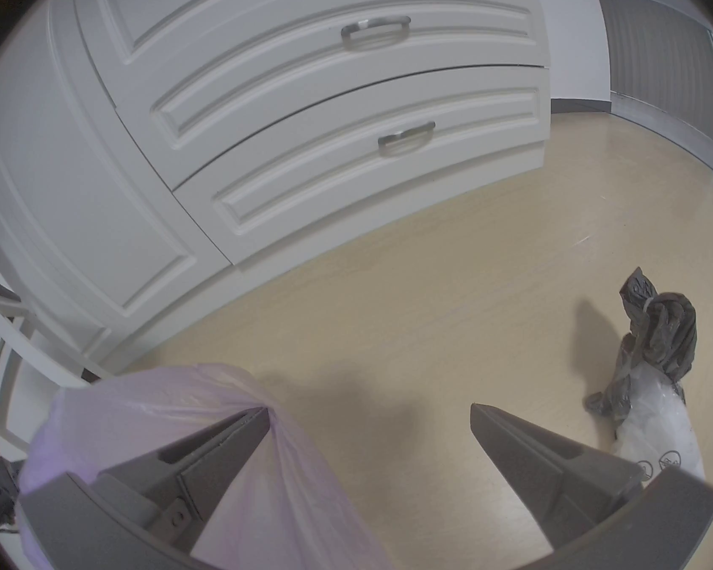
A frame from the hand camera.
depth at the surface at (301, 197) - 37.1 centimetres
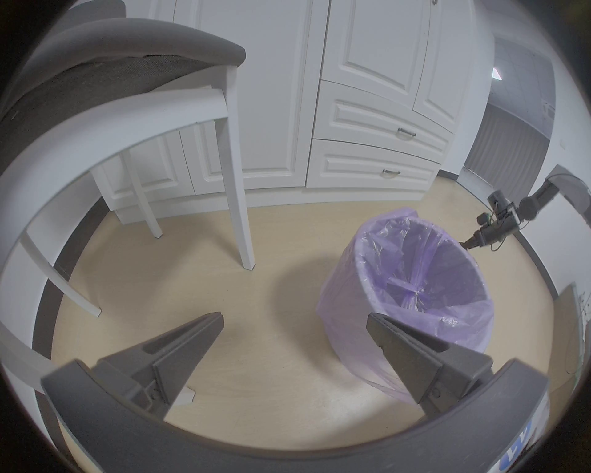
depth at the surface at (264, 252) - 46.2 centimetres
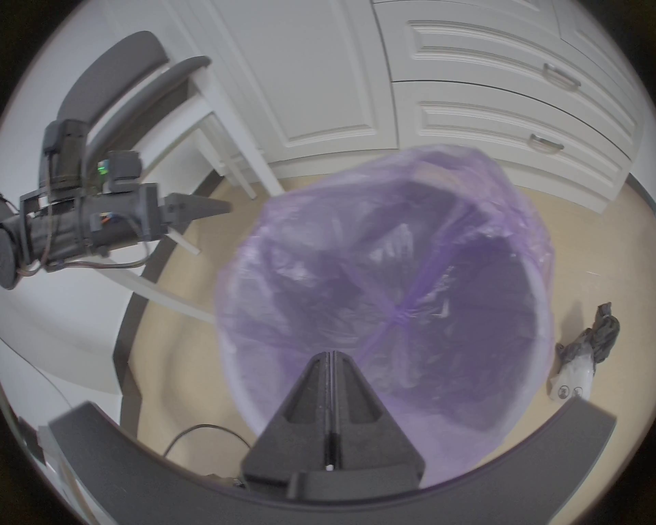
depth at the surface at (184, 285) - 56.3 centimetres
